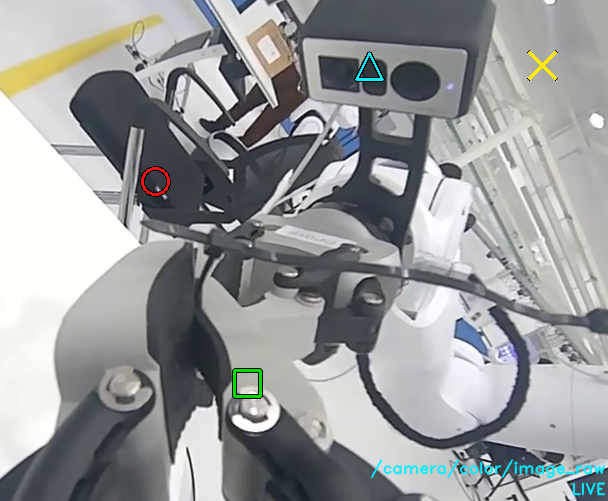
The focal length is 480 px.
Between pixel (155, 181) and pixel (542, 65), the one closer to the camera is pixel (155, 181).
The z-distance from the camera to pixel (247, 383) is nine centimetres.
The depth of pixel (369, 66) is nineteen centimetres.
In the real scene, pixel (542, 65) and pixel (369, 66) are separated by six hundred seventy-six centimetres, point to point.
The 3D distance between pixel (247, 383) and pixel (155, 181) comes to one hundred seventeen centimetres.
